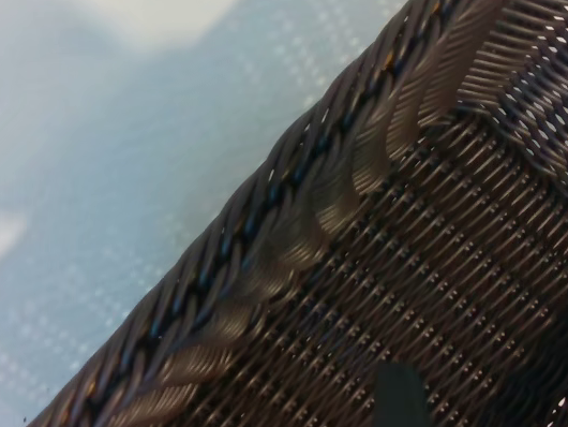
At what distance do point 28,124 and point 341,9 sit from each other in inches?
6.12

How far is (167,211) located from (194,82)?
61 mm

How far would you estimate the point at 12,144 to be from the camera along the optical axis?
0.25 m

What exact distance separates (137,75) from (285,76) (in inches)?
2.70

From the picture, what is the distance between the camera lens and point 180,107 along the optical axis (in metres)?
0.26

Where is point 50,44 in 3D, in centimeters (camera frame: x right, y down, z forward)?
(-10.2, -7.4, 24.9)

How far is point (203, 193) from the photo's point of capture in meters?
0.26

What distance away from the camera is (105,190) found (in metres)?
0.25

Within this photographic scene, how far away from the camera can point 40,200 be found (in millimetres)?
249

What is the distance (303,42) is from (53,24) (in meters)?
0.11

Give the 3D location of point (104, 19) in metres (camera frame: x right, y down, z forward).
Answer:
(-0.080, -0.086, 0.252)

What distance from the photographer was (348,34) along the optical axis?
0.903 feet

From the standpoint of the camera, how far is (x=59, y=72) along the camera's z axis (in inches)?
9.83

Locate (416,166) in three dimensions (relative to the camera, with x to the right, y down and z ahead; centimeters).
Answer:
(6.7, -2.4, 27.7)

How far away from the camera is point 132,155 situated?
0.25m

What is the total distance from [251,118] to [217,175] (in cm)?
3.3

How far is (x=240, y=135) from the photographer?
0.860 ft

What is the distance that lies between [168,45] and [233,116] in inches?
1.69
